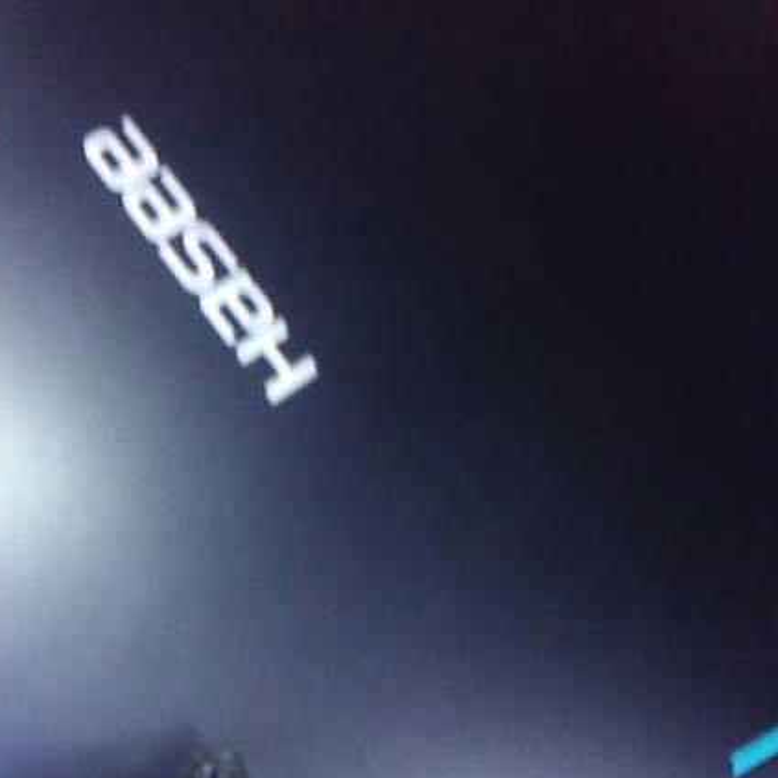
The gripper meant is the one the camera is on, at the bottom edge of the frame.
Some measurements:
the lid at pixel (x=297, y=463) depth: 5 inches
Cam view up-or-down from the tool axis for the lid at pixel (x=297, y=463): Up
